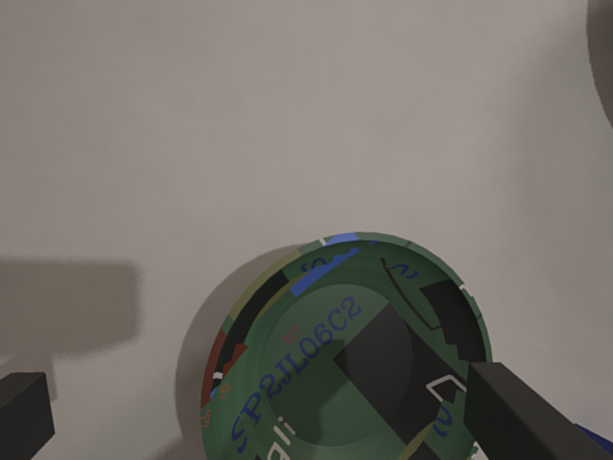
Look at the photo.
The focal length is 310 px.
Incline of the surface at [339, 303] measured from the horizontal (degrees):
0 degrees
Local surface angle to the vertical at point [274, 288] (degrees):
40 degrees
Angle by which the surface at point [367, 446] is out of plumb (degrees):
50 degrees
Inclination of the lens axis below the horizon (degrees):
75 degrees
